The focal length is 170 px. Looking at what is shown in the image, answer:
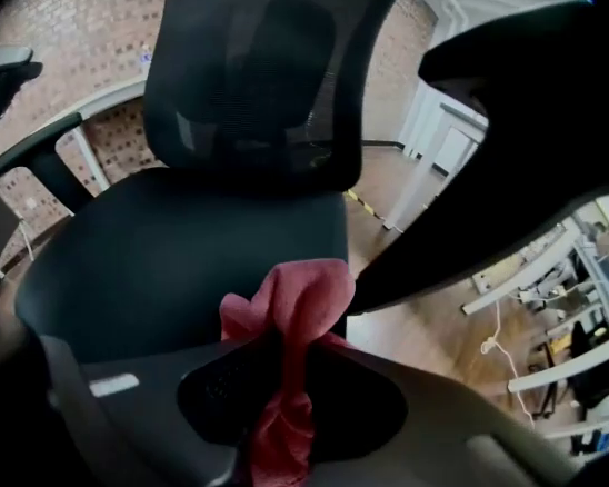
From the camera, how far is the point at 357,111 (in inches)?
7.65

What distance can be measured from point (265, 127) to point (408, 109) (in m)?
3.063

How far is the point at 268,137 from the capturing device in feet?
0.813

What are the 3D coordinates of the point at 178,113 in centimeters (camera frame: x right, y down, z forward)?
(-24.2, -25.7, 22.8)

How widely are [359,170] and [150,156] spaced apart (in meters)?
1.498

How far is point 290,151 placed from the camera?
0.259m

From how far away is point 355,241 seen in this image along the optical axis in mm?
924

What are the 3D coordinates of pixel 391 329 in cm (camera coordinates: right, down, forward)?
(38.0, 36.8, 62.9)

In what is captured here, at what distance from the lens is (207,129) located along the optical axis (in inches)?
9.80

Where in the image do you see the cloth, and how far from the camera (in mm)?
(295, 304), 104 mm

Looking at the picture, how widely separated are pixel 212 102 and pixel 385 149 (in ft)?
8.918

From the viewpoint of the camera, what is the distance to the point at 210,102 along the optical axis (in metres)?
0.218

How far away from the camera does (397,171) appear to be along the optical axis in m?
1.711

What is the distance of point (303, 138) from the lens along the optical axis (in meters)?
0.242

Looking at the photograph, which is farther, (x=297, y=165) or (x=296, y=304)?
(x=297, y=165)

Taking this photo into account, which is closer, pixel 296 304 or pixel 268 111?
pixel 296 304

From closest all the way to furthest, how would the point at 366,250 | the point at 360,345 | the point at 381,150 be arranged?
1. the point at 360,345
2. the point at 366,250
3. the point at 381,150

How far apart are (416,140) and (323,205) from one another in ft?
9.614
